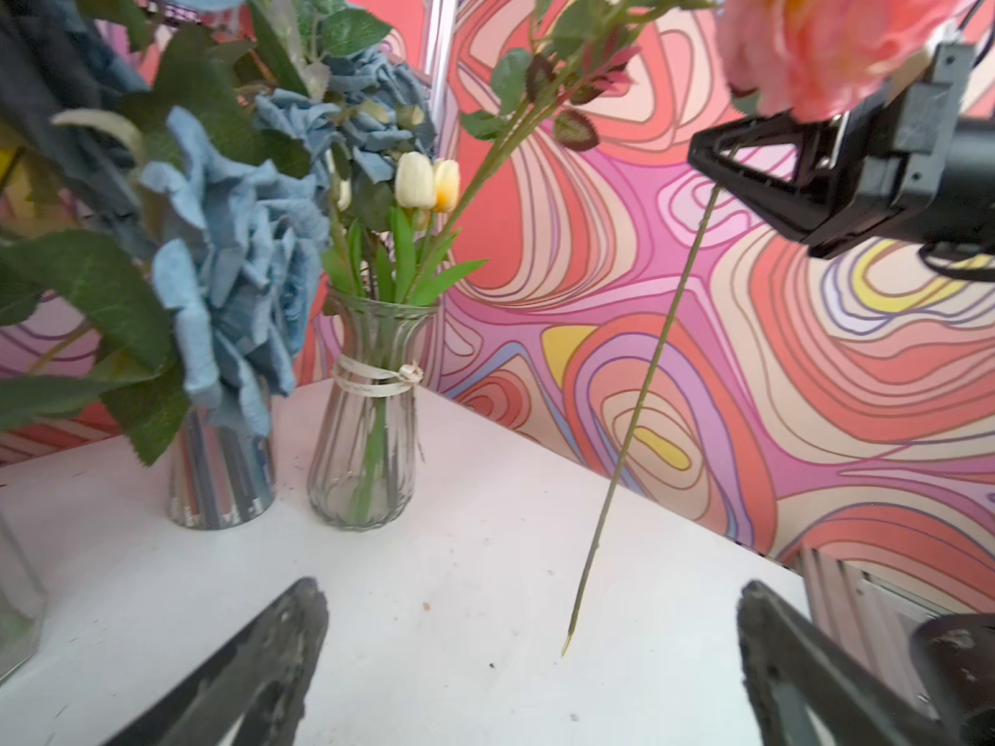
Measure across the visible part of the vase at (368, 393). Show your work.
True size ≈ 21.0 cm
Edge pixels: (351, 529), (381, 301)
Size in pixels = √((381 - 351)² + (529 - 301)²) = 230 px
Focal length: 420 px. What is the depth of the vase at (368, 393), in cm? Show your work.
Depth = focal length × true size / size in pixels = 420 × 21.0 / 230 = 38.3 cm
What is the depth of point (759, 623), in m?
0.08
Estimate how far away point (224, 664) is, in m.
0.07
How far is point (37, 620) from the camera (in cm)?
24.8
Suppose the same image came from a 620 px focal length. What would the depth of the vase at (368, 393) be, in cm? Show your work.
Depth = focal length × true size / size in pixels = 620 × 21.0 / 230 = 56.6 cm
